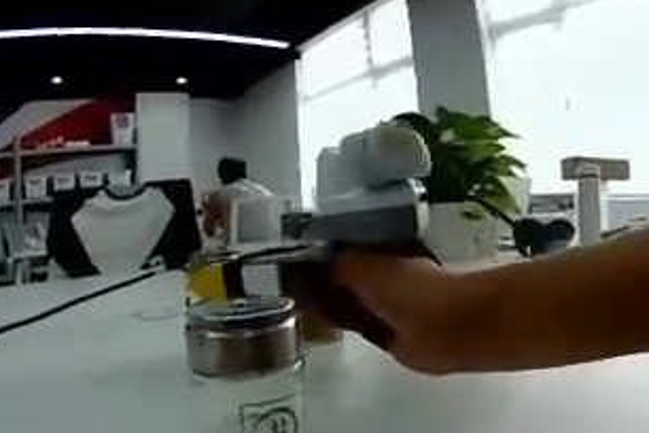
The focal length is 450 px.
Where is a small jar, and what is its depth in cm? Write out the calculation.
Position in the image: (244, 353)
Edge pixels: (200, 410), (302, 405)
Size in the image = √((302 - 200)² + (410 - 405)²) = 102 px
Real size ≈ 3.8 cm
Distance = focal length · real size / size in the image = 450 · 3.8 / 102 = 16.8 cm
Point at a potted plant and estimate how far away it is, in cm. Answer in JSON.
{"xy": [471, 198], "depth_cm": 98.6}
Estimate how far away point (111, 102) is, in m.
4.80
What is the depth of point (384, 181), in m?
0.27
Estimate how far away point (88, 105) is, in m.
4.65
